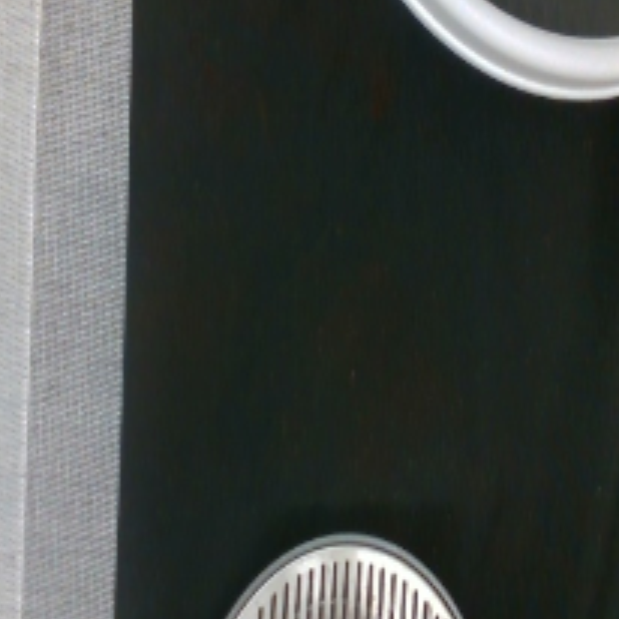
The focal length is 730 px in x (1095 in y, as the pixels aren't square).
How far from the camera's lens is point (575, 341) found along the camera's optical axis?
1.297ft

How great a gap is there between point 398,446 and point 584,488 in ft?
0.34

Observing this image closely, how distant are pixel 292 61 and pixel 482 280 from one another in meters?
0.12

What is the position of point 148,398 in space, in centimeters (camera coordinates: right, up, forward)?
(-7.8, -2.9, 35.8)

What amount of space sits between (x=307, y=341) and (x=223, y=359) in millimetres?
43

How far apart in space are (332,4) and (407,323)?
0.12 m

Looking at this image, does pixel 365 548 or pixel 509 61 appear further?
pixel 509 61

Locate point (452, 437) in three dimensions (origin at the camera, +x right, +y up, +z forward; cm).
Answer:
(7.4, -4.4, 38.4)

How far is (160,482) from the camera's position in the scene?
358mm

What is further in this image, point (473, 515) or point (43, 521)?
point (473, 515)

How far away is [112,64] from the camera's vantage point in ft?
1.17

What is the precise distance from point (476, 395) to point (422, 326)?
3.8cm

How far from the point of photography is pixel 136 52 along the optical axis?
0.36m

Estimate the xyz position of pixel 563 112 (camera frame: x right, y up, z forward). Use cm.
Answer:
(13.6, 7.0, 39.5)

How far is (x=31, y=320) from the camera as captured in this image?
0.35 metres

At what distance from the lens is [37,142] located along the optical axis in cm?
35.1

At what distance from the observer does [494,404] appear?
38.8 centimetres

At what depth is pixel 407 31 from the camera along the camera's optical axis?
0.38m

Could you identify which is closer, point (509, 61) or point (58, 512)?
point (58, 512)

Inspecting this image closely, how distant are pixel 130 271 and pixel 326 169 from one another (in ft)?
0.34

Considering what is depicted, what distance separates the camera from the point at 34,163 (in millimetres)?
351
